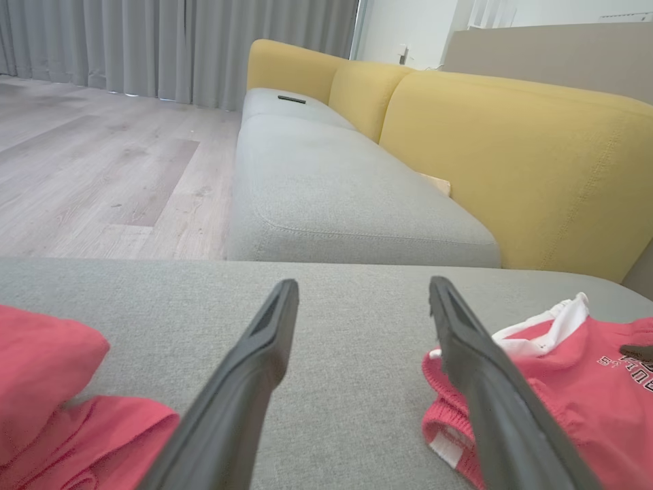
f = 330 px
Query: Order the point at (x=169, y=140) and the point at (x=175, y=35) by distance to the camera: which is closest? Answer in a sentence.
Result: The nearer to the camera, of the point at (x=169, y=140) and the point at (x=175, y=35), is the point at (x=169, y=140).
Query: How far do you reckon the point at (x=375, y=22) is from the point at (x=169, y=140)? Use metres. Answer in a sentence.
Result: The point at (x=375, y=22) and the point at (x=169, y=140) sit about 1.84 m from each other.
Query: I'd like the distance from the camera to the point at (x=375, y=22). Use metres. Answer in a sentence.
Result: The point at (x=375, y=22) appears at a camera distance of 2.66 m.
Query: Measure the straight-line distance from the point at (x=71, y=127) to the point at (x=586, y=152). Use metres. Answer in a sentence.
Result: The Euclidean distance from the point at (x=71, y=127) to the point at (x=586, y=152) measures 2.38 m.
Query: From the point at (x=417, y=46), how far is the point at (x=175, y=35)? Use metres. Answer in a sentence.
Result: The point at (x=175, y=35) lies at a distance from the point at (x=417, y=46) of about 2.22 m.
